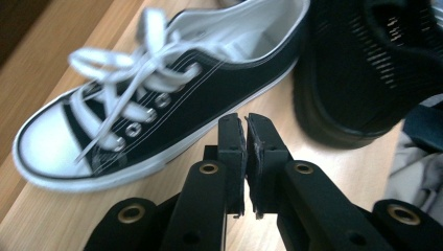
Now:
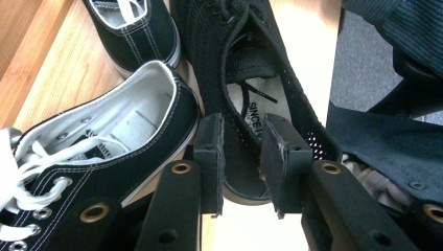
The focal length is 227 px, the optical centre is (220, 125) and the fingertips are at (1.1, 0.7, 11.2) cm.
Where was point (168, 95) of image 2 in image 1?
[268, 38]
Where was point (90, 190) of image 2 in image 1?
[203, 92]
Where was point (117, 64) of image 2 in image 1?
out of view
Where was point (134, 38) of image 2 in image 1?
out of view
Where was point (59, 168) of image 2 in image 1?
[196, 54]
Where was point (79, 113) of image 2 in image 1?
[206, 20]
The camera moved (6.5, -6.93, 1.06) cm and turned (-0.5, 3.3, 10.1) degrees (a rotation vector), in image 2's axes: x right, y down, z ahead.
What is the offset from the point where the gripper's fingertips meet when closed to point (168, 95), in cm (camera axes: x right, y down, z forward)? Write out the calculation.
In image 1: (268, 38)
Lens distortion: small
Corrected for the turn = (268, 38) rotated by (0.5, -3.3, -10.1) degrees = (239, 31)
Parallax in x = 239 − 168 = 71 px
Pixels from centre = 239 − 220 = 19 px
Depth = (focal length × move right − pixels from centre × move ahead) ÷ parallax = (227 × 6.5 − 19 × 1.06) ÷ 71 = (1475.5 − 20.14) ÷ 71 = 1455.36 ÷ 71 = 20.5 cm
Right of the camera = (x − centre x) × depth ÷ focal length = (168 − 220) × 20.5 ÷ 227 = -4.7 cm
Down from the camera = (y − centre y) × depth ÷ focal length = (95 − 125) × 20.5 ÷ 227 = -2.7 cm
From the fingertips = (right, down, depth) − fingertips = (-4.7, -2.7, 20.5) − (1.1, 0.7, 11.2) = (-5.8, -3.4, 9.3) cm
Is that point where the fingertips would close? no
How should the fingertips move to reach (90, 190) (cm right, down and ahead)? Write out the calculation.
In image 1: (203, 92)
Lens distortion: small
Corrected for the turn = (203, 92) rotated by (0.5, -3.3, -10.1) degrees = (184, 94)
Parallax in y = 94 − 190 = -96 px
Pixels from centre = 94 − 125 = -31 px
Depth = (focal length × move down − pixels from centre × move ahead) ÷ parallax = (227 × (-6.93) − (-31) × 1.06) ÷ (-96) = (-1573.11 − (-32.86)) ÷ (-96) = -1540.25 ÷ (-96) = 16.0 cm
Right of the camera ≈ -9.3 cm
Down from the camera ≈ 4.7 cm
From the fingertips = (right, down, depth) − fingertips = (-9.3, 4.7, 16.0) − (1.1, 0.7, 11.2) = (-10.4, 4.0, 4.8) cm
Is that point where the fingertips would close? no
